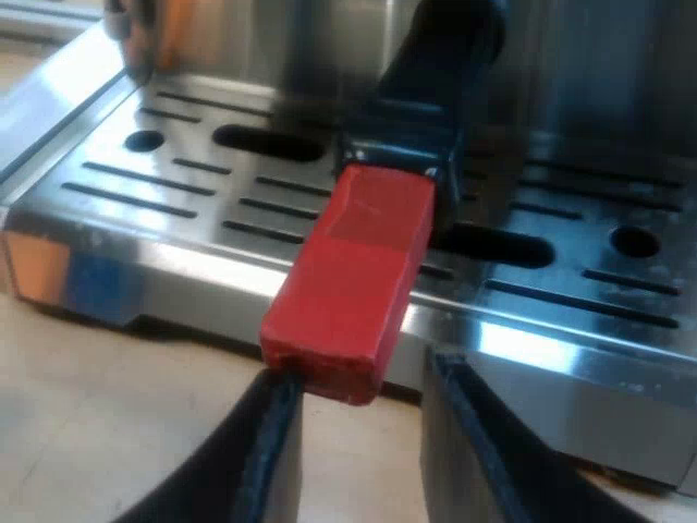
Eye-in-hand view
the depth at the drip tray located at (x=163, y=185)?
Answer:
Approximately 29.9 cm
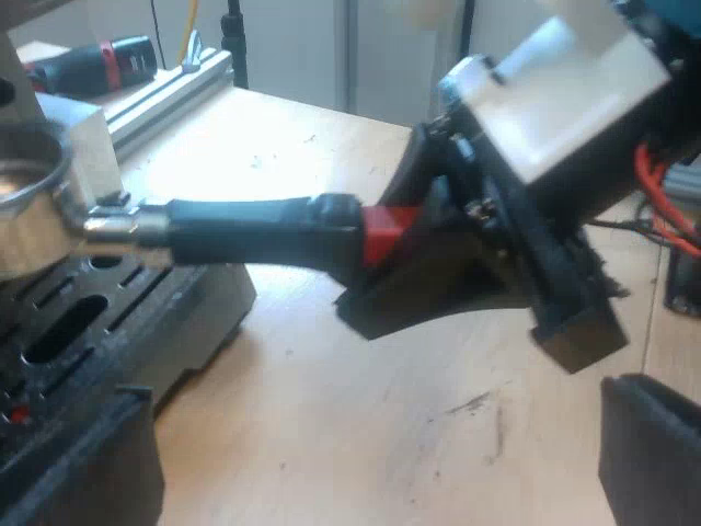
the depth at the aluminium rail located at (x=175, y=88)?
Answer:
Approximately 65.2 cm
